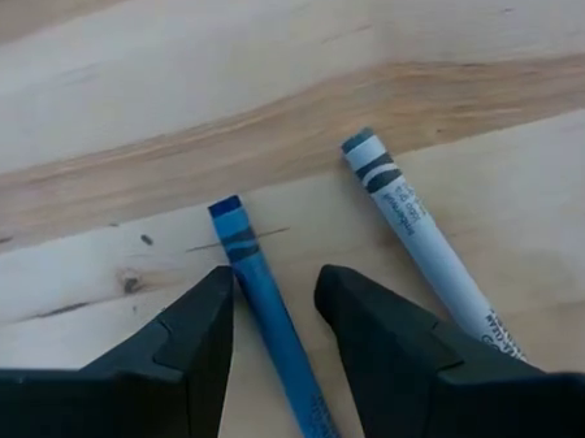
Operator: To set a block down between the blue crayon near (268, 308) and the grey crayon near (424, 243) in the image, which side of the blue crayon near (268, 308) should it go on, right or left?
Robot: Right.
Operator: To push the grey crayon near (424, 243) toward the blue crayon near (268, 308), which side of the grey crayon near (424, 243) does my hand go on, right or left, from the camera's view?
Robot: Right.
